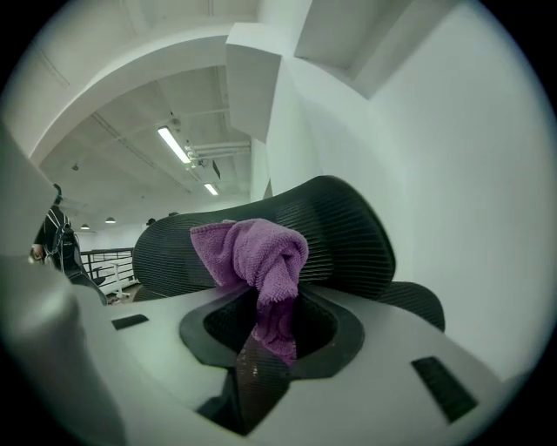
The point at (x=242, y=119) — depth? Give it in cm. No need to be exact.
54 centimeters
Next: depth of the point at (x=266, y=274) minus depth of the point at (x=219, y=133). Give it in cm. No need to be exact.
-228 centimeters
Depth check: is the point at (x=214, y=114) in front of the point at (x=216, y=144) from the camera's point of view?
Yes
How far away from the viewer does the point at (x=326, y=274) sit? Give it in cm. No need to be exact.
12 centimeters
